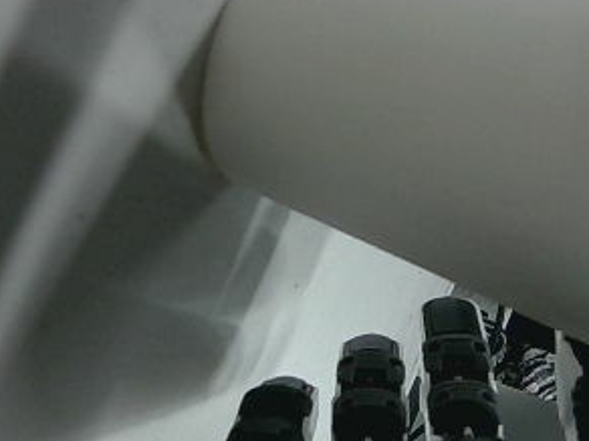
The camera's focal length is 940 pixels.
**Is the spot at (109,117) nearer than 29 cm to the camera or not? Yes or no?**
Yes

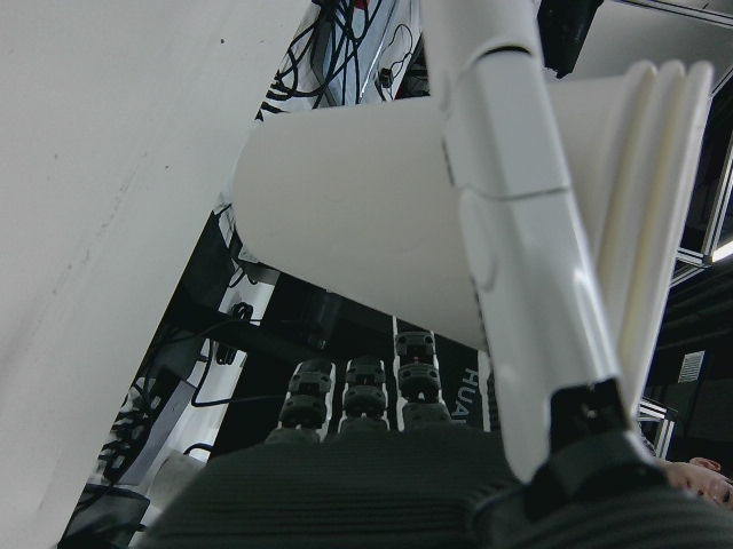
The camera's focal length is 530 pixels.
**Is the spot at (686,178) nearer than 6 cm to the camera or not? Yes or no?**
No

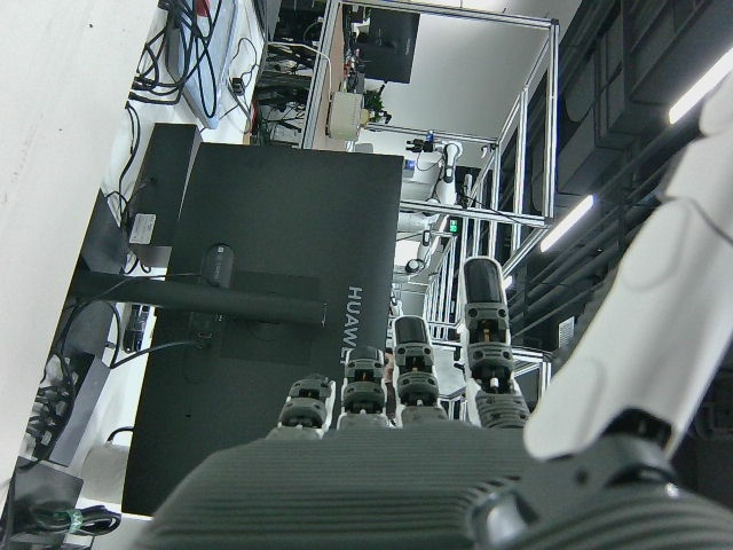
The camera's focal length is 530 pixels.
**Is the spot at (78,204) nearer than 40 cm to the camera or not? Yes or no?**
No

